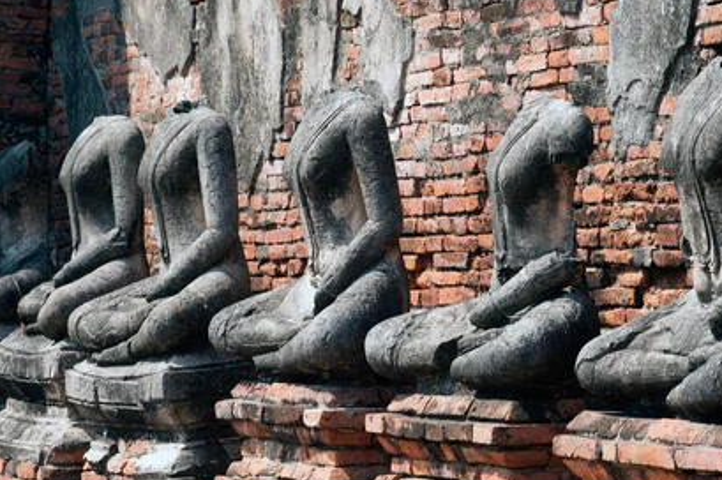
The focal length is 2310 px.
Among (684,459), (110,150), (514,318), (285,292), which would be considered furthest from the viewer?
(110,150)

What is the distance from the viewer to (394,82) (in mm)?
9506

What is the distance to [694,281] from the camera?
22.0 feet

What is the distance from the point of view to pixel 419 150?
935 centimetres

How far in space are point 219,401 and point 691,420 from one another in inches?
111

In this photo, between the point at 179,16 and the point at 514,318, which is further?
the point at 179,16

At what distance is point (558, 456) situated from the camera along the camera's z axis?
6945 millimetres

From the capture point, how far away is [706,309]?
21.6 feet

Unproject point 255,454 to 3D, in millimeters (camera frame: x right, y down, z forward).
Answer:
(-393, 795, 8545)

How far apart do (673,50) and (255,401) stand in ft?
6.49

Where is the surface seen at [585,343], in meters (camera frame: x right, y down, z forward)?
(0.69, 0.32, 7.14)

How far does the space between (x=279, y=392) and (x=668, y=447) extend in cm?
234

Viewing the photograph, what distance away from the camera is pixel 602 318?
8.29 meters

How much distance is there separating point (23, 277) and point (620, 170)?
4054 millimetres

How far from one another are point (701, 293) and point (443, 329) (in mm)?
1191

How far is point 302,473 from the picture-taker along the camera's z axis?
815cm

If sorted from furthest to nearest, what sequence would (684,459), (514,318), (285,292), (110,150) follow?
(110,150)
(285,292)
(514,318)
(684,459)

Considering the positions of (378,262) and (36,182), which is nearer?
(378,262)

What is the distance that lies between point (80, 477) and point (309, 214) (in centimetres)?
219

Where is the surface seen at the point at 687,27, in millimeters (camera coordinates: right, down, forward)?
(1105, -720, 7800)

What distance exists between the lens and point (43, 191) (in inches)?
466

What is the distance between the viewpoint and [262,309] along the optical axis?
8659 millimetres

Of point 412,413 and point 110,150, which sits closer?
point 412,413
